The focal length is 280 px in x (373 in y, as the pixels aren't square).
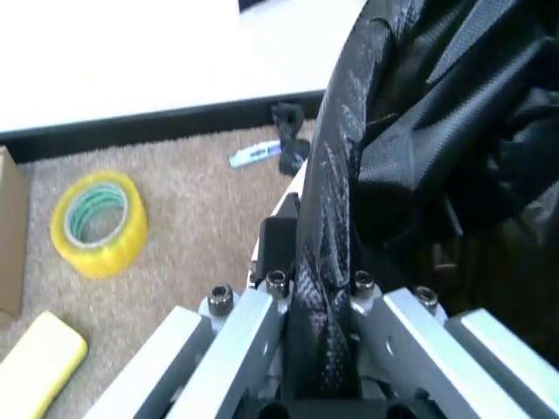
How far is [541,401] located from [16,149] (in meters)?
0.641

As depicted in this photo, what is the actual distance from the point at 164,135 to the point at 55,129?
0.168 metres

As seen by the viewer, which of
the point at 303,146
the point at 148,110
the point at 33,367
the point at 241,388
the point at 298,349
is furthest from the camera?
the point at 303,146

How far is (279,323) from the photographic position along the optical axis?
0.092 m

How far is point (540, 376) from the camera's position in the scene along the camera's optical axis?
6.3 cm

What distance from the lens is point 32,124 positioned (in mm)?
444

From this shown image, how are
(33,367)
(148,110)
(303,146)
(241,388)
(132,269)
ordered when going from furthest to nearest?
(303,146) > (148,110) > (132,269) > (33,367) > (241,388)

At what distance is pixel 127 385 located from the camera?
2.47 inches

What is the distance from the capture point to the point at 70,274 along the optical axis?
411 mm

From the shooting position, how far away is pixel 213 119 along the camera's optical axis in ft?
1.721

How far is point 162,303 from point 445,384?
1.344 feet

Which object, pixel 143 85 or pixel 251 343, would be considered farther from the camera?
pixel 143 85

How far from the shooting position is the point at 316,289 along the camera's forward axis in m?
0.088

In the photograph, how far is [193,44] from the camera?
43.0 cm

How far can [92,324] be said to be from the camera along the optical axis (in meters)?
0.387

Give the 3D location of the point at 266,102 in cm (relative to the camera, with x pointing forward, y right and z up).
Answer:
(53.3, -2.2, 15.4)

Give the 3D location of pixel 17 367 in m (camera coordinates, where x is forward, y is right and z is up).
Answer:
(0.327, -0.305, -0.136)

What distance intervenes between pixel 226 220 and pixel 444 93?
1.295ft

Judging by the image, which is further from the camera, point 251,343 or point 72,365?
point 72,365

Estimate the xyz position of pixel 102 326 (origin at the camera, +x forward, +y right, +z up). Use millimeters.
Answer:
(387, -243, -119)

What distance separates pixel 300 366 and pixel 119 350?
0.380 meters

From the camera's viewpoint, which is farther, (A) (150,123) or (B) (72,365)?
(A) (150,123)

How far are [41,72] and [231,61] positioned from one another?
0.271m
